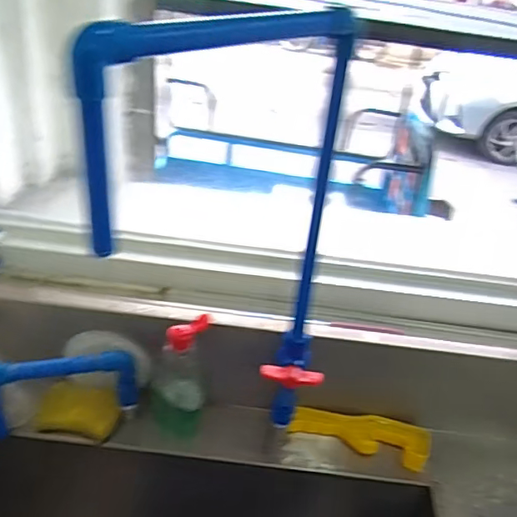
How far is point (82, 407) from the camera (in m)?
0.698
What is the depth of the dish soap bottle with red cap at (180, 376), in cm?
69.2
